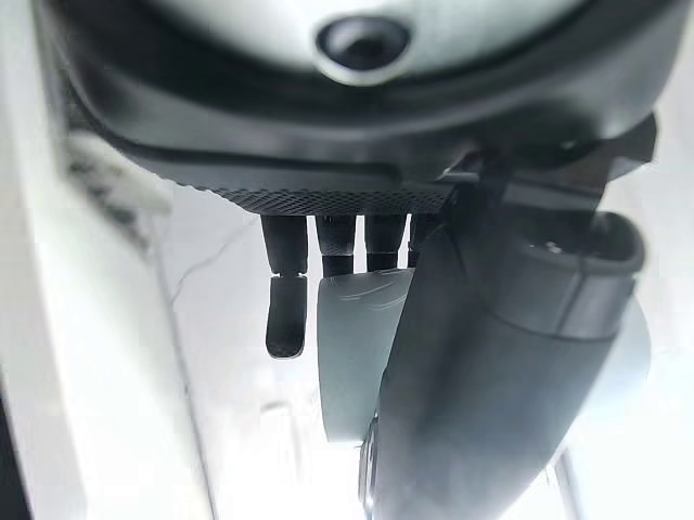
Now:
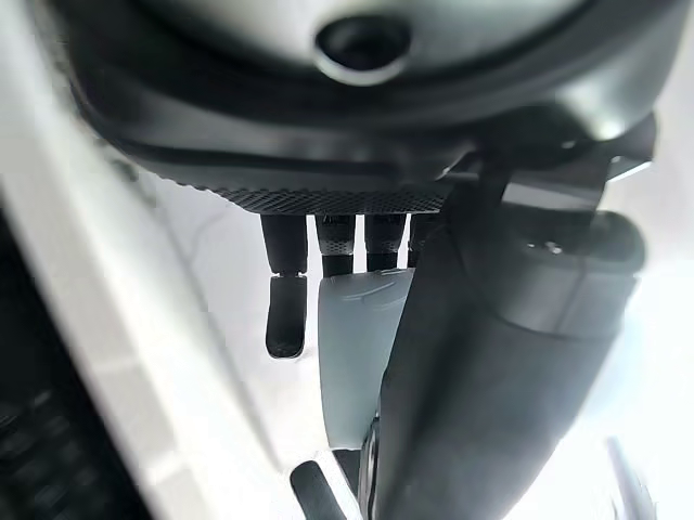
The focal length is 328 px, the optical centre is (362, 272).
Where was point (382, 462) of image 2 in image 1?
on the gripper
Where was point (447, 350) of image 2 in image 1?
on the gripper
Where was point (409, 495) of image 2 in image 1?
moved
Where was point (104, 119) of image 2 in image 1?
on the gripper
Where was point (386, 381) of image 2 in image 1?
on the gripper
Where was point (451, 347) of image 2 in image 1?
on the gripper
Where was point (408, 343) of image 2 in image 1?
on the gripper
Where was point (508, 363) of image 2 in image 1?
on the gripper
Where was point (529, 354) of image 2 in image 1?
on the gripper
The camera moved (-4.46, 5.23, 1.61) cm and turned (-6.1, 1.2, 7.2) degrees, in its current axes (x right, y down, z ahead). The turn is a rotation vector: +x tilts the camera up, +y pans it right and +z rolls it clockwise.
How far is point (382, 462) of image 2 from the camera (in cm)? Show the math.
In image 1: it moves with the camera, so can't triangulate
Depth by eye ≈ 8.1 cm
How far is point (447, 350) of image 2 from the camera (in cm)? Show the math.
In image 1: it moves with the camera, so can't triangulate
Depth by eye ≈ 6.1 cm
